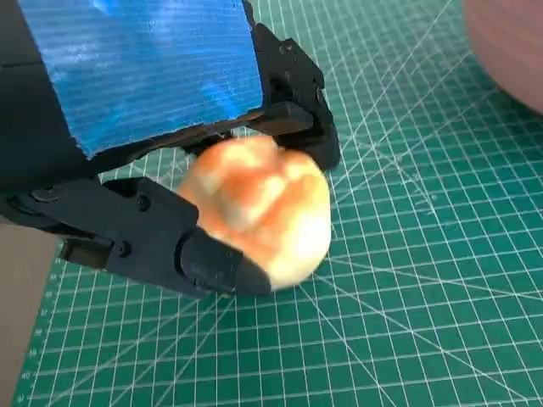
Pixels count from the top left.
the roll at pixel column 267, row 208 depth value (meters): 0.129
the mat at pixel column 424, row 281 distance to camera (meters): 0.151
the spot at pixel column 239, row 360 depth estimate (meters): 0.144
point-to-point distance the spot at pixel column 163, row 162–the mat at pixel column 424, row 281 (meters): 0.166
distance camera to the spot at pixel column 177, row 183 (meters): 0.204
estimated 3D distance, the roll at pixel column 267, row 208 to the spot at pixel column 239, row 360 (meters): 0.069
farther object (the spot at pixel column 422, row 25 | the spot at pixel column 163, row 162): spot at pixel column 422, row 25
